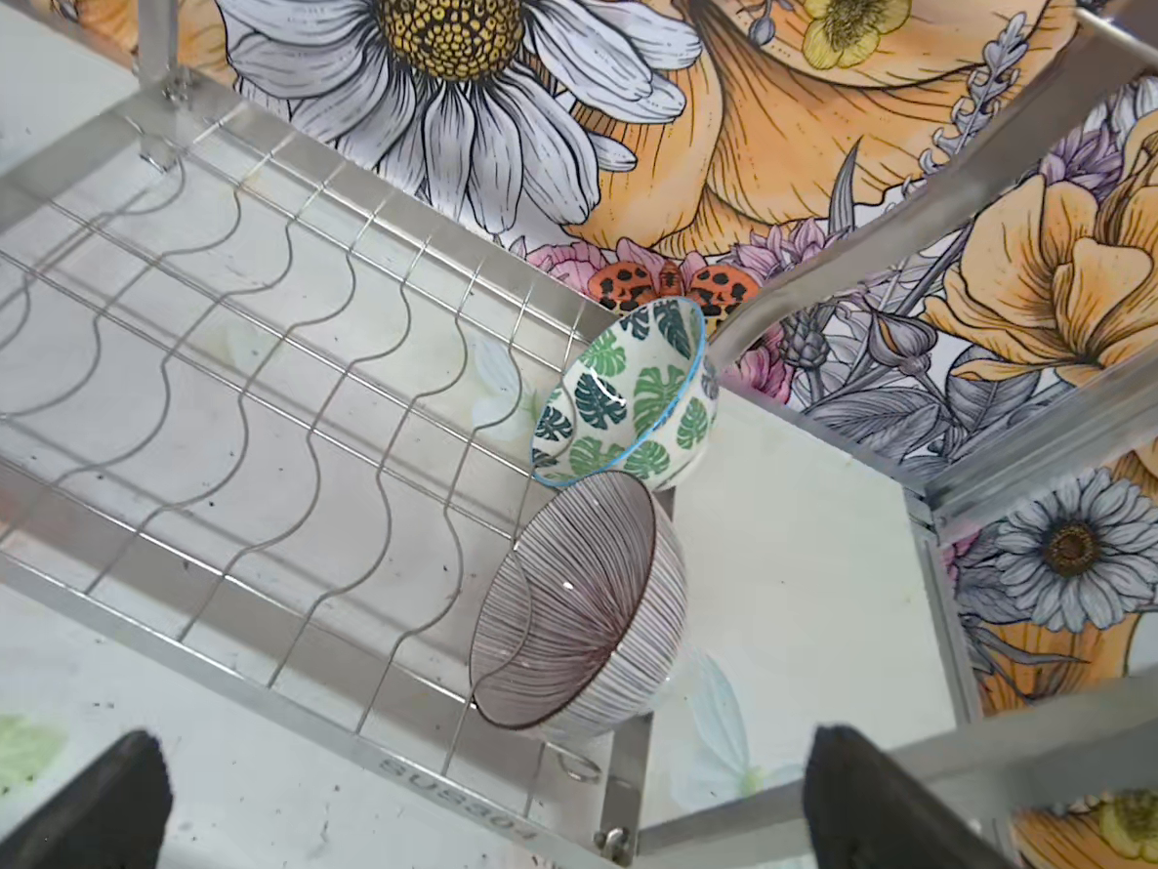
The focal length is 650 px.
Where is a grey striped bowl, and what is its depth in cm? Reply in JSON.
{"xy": [587, 599], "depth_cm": 31.3}
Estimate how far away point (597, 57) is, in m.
0.445
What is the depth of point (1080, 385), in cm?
51.9
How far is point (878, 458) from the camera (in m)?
0.614
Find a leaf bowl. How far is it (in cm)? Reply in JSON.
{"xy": [645, 354], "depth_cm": 39.8}
